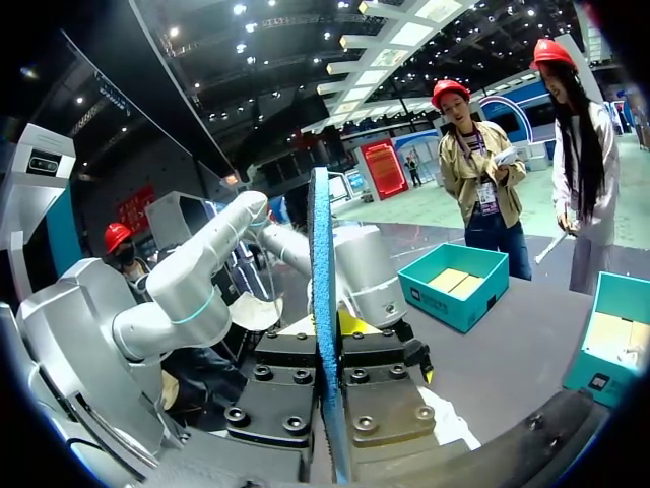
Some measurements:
### Estimate the real-world distance between the point at (290,119) and the point at (387,226).
(a) 3.52 m
(b) 5.27 m
(b) 5.27 m

### Which sits closer to the camera, the point at (387,226) or the point at (293,181), in this frame?
(a) the point at (293,181)
(b) the point at (387,226)
(b) the point at (387,226)

### What is the Euclidean distance between the point at (344,146) and the point at (264,149)?
(a) 3.15 m
(b) 5.04 m
(c) 8.08 m
(d) 1.96 m
(a) 3.15 m

